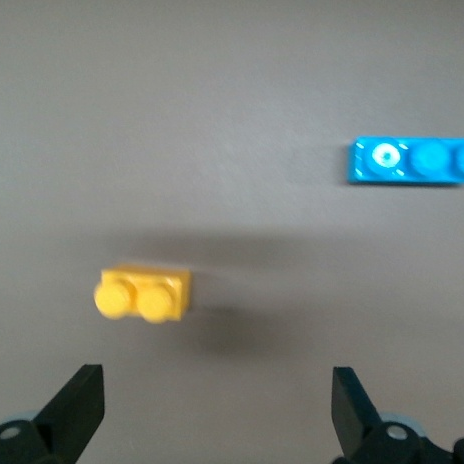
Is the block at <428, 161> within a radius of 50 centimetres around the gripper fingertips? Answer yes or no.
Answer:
Yes
